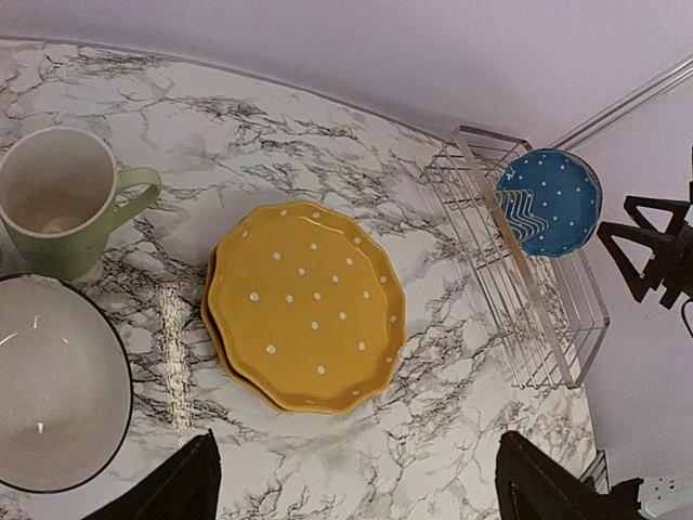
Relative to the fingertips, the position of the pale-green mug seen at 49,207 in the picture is higher.
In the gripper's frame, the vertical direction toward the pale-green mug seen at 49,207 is up.
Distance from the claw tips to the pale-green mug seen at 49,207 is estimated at 283 millimeters.
